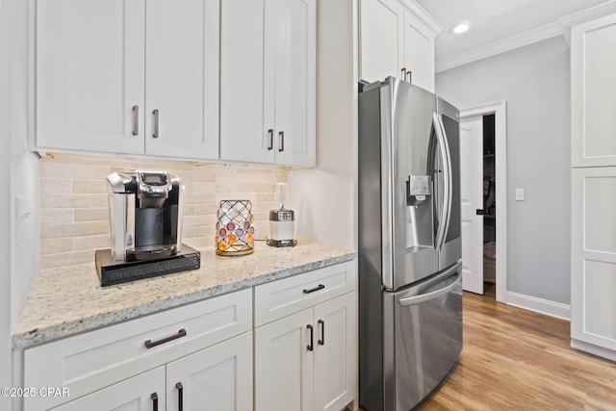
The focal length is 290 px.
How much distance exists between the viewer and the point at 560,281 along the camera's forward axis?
9.09 ft

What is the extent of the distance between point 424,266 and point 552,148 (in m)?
2.26

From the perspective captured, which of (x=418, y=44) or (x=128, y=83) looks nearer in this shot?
(x=128, y=83)

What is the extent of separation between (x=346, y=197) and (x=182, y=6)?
1166 millimetres

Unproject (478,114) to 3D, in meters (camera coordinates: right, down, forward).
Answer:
(1.95, -1.04, 3.27)

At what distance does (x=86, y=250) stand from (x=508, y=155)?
12.1ft

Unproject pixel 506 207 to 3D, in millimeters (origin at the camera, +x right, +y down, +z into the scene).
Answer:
(2139, 21, 3090)

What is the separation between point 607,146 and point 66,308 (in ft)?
10.4

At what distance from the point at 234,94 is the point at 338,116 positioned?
597 mm

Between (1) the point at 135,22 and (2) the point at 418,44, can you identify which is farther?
(2) the point at 418,44

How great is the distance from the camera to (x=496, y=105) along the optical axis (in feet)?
10.2

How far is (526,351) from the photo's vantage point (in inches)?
86.9

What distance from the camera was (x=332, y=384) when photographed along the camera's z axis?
1.46 meters

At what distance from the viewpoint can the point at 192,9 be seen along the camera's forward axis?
1252mm

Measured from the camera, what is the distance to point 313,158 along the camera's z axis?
69.4 inches

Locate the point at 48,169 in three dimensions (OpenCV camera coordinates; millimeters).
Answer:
(-1088, -149, 1204)

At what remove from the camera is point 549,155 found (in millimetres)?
2811

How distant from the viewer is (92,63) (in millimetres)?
1032

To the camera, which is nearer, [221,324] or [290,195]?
[221,324]

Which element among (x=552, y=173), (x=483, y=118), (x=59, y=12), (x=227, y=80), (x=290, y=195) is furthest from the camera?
(x=483, y=118)

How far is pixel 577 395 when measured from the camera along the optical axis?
174 centimetres

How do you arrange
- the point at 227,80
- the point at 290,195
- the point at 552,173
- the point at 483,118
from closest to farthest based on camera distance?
the point at 227,80 < the point at 290,195 < the point at 552,173 < the point at 483,118

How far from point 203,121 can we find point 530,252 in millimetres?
3323
